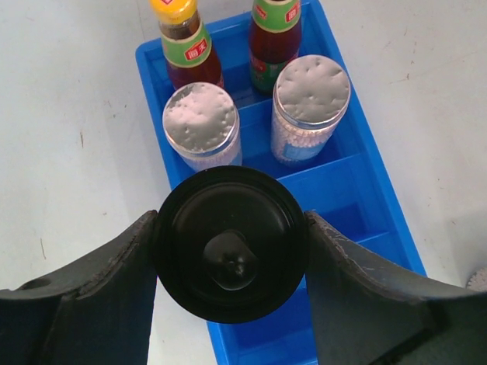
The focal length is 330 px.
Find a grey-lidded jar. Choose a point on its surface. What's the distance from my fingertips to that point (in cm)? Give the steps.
Where the fingertips would meet: at (233, 219), depth ≈ 14.9 cm
Grey-lidded jar: at (200, 114), depth ≈ 25.3 cm
Forward = object depth - fingertip depth = 25.3 - 14.9 = 10.4 cm
Right of the fingertips ≈ -2.6 cm
Down from the fingertips ≈ -6.7 cm
Total distance = √(forward² + right² + down²) = √(10.4² + (-2.6)² + (-6.7)²) = 12.6 cm
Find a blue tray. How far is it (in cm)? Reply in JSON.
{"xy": [341, 188], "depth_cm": 38.8}
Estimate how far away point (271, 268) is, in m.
0.13
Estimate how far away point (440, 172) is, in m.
0.39
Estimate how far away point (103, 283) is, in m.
0.08
